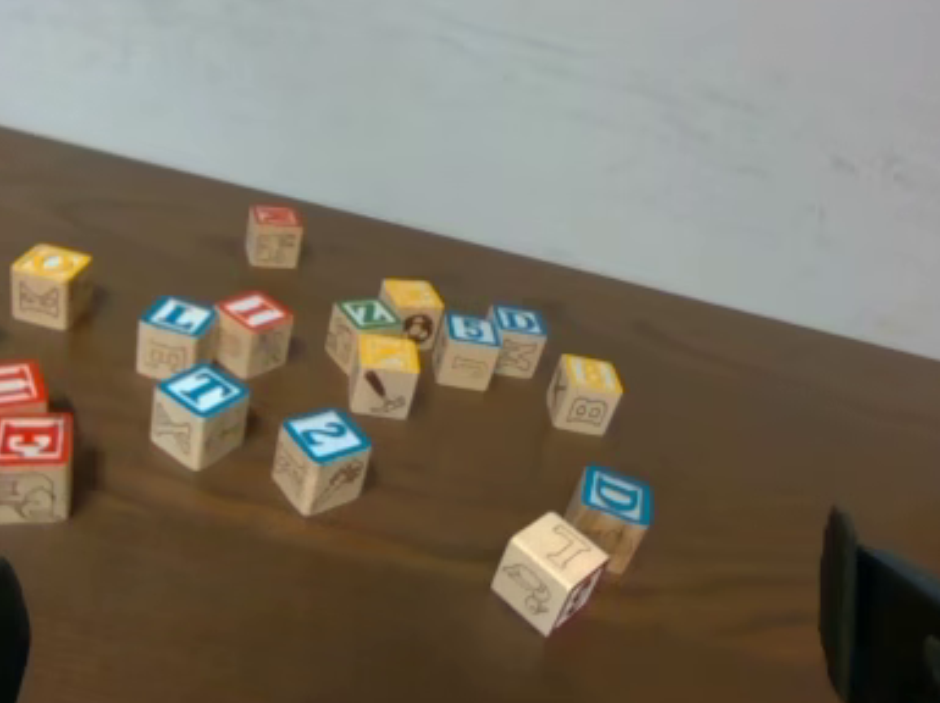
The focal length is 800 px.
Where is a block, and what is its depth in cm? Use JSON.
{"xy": [553, 562], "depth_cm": 30.7}
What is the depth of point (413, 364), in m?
0.400
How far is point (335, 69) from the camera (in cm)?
57.2
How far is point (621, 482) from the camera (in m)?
0.358
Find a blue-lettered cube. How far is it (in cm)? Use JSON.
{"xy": [177, 328], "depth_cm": 38.0}
